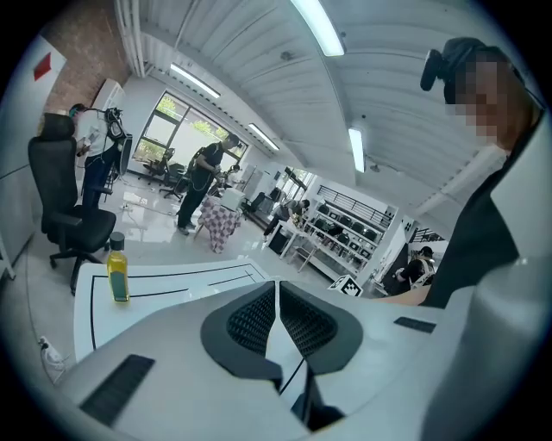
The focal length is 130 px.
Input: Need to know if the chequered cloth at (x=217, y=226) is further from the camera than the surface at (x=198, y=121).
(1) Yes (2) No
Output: (2)
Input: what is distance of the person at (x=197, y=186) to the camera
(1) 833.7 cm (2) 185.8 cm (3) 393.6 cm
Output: (2)
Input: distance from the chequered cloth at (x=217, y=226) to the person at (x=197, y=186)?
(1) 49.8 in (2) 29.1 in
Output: (2)
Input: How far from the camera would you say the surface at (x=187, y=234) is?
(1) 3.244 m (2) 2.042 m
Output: (2)
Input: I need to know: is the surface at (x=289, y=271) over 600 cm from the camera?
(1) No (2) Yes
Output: (1)
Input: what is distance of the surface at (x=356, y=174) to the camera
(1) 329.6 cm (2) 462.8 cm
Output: (1)
